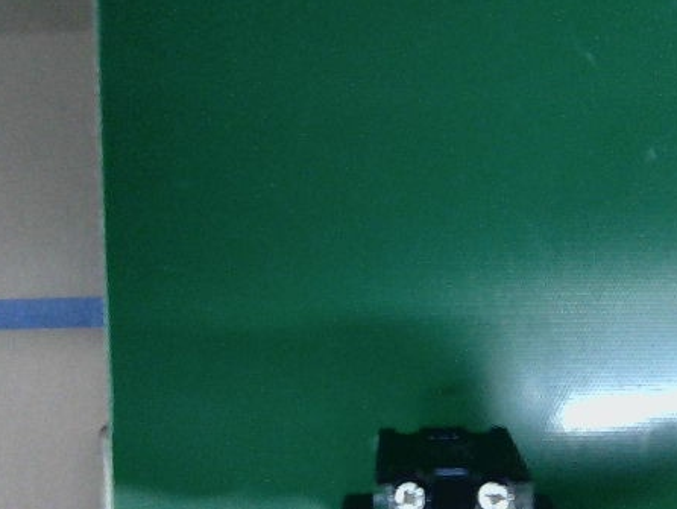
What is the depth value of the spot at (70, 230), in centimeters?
Depth: 23.8 cm.
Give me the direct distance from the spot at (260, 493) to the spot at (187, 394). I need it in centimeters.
About 3.0 cm.
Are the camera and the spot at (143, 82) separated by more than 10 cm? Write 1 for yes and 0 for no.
1
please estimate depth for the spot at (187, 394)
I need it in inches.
Looks like 6.6 in.
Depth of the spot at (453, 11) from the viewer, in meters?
Approximately 0.163 m.
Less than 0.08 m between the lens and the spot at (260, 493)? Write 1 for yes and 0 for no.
0
